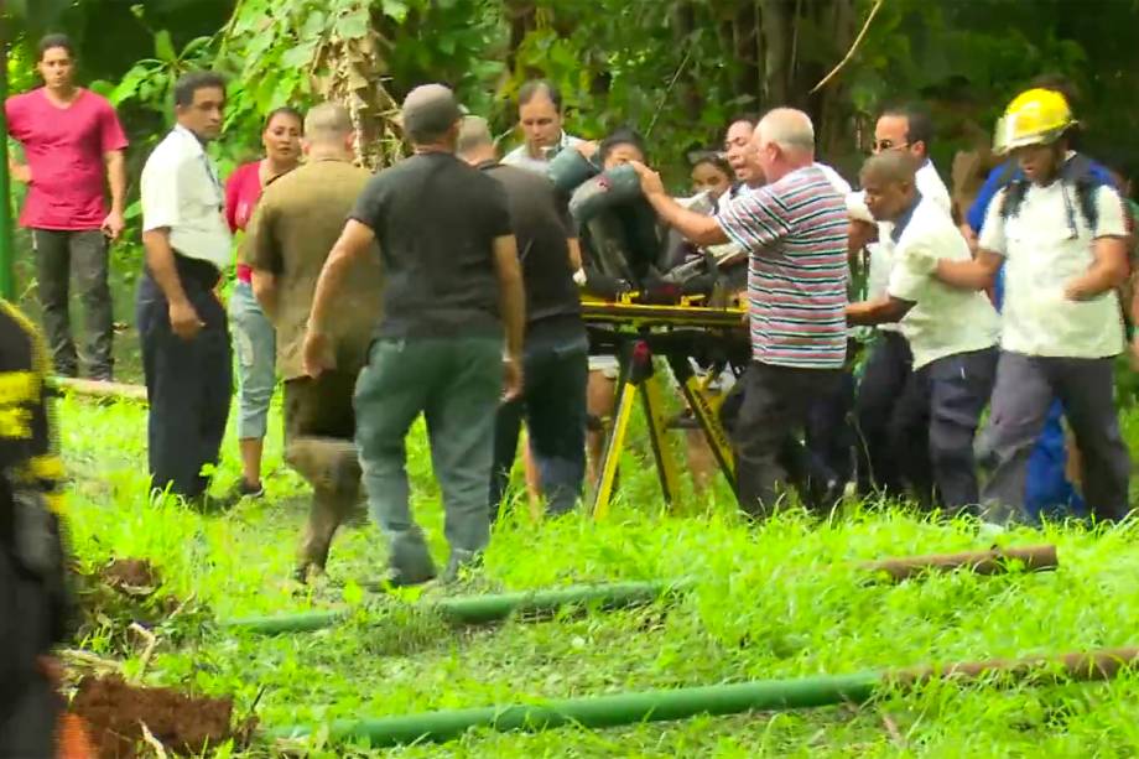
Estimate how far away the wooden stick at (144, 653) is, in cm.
1188.3
